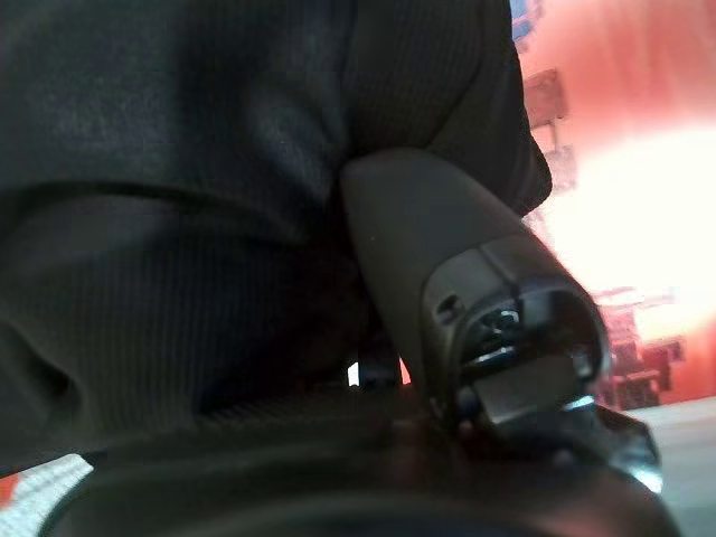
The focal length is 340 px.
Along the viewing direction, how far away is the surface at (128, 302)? 68 millimetres
